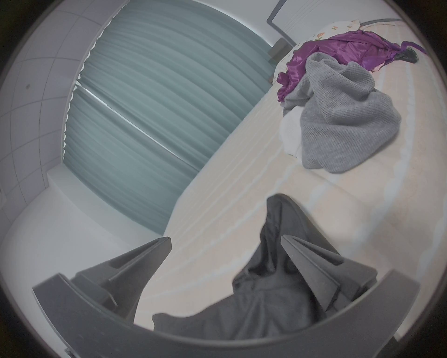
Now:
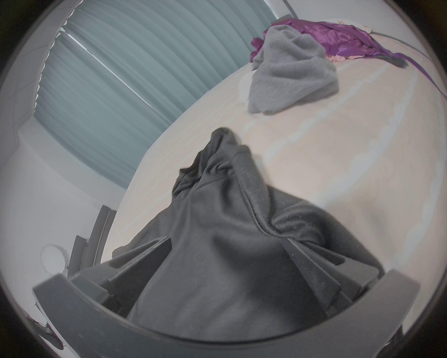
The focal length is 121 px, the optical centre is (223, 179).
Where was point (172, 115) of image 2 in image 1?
[199, 162]
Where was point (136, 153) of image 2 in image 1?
[168, 200]
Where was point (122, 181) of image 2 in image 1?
[156, 226]
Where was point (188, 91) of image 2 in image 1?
[210, 137]
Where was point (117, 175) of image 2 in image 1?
[151, 221]
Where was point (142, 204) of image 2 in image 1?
[185, 274]
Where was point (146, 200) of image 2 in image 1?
[190, 271]
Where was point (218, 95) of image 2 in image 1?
[247, 140]
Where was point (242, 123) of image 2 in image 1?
[304, 187]
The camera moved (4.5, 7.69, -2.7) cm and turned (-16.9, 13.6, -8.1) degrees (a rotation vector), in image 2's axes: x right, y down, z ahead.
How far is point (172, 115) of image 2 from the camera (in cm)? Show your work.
In image 1: (199, 162)
Lens distortion: too large to triangulate
Depth ≈ 123.8 cm
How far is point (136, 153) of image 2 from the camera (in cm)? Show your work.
In image 1: (168, 200)
Lens distortion: too large to triangulate
Depth ≈ 149.2 cm
